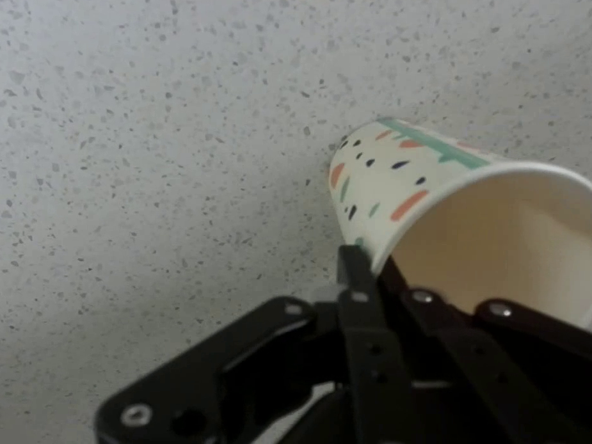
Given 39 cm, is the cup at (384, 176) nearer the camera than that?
yes
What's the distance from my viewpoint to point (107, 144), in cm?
22.4 cm
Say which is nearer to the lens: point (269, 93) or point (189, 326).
point (269, 93)
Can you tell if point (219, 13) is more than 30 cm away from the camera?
no
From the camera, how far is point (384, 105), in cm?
23.9 cm
